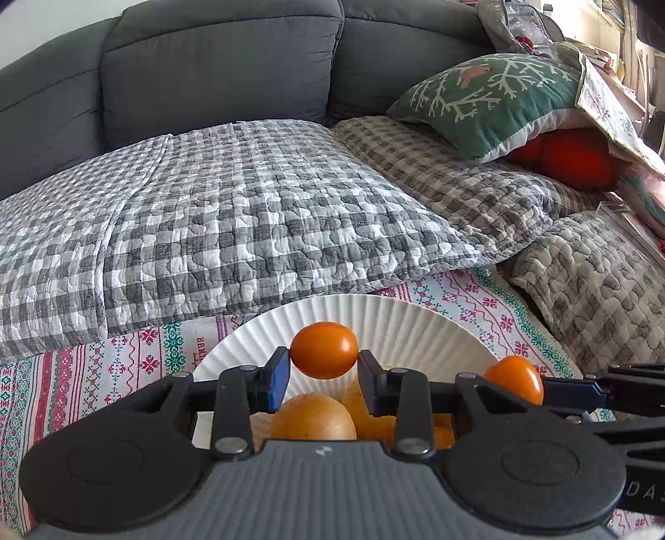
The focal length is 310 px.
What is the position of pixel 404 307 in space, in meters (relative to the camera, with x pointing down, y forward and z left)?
(0.017, 0.217, -0.058)

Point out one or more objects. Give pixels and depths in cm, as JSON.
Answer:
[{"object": "grey checked quilt", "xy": [233, 216], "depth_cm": 27.9}, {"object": "green cushion", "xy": [491, 100], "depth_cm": 32.4}, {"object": "white ribbed bowl", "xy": [395, 320], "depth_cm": 21.4}, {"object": "dark grey sofa", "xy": [216, 71], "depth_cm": 52.7}, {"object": "orange tomato", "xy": [324, 350], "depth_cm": 14.5}]

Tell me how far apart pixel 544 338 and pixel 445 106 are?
0.363 meters

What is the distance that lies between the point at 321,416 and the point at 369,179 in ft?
0.962

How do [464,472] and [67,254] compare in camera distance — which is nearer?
[464,472]

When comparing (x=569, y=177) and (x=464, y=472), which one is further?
(x=569, y=177)

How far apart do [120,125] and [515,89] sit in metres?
0.783

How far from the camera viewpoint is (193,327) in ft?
0.797

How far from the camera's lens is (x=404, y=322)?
213 millimetres

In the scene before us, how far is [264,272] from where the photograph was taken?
25.9 cm

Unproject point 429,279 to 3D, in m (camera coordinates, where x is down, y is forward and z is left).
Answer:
(-0.004, 0.290, -0.103)

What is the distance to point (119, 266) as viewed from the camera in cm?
23.9

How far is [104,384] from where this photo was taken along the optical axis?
0.197m

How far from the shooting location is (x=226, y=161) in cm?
42.3

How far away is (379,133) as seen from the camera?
558 mm

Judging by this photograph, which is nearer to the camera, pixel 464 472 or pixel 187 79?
pixel 464 472

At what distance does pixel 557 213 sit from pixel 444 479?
1.396 ft

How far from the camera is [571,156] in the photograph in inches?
13.30
